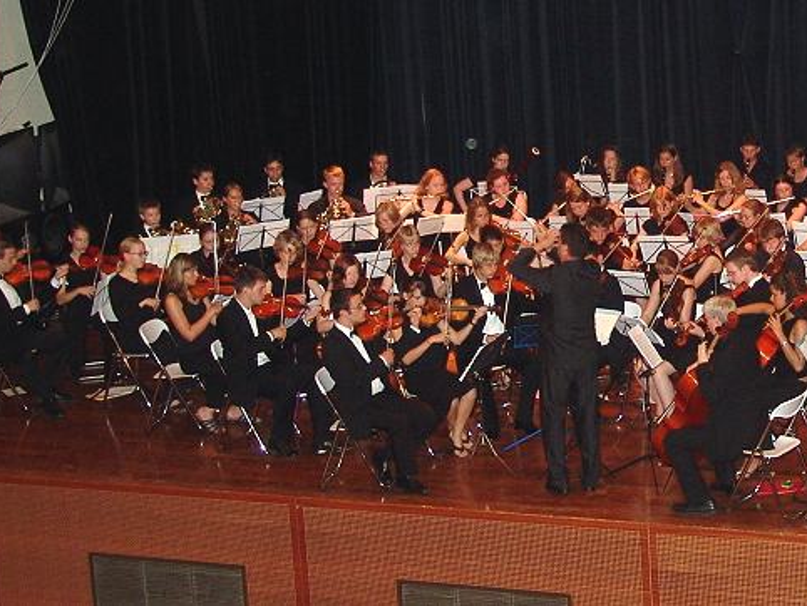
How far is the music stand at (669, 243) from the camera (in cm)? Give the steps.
Endpoints: (638, 250), (693, 244)
Real span ≈ 33.9 cm
Apparent span = √((693 − 638)² + (250 − 244)²) = 55 px
Focal length ≈ 1970 px
Depth = focal length × real span / apparent span = 1970 × 33.9 / 55 = 1214.2 cm
